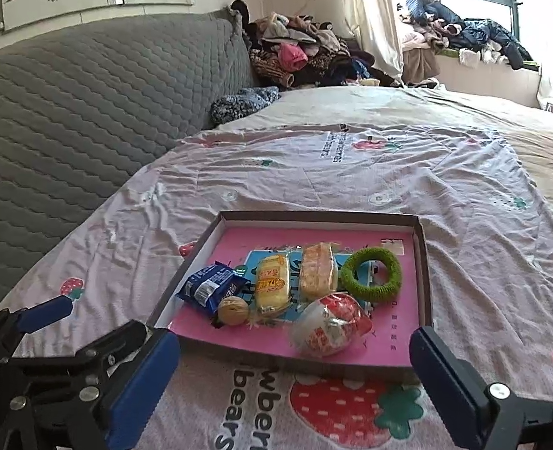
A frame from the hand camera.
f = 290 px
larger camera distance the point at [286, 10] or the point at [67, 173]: The point at [286, 10].
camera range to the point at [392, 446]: 0.176 m.
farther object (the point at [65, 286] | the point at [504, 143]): The point at [504, 143].
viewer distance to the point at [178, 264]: 0.432 m.
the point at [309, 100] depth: 1.236 m.
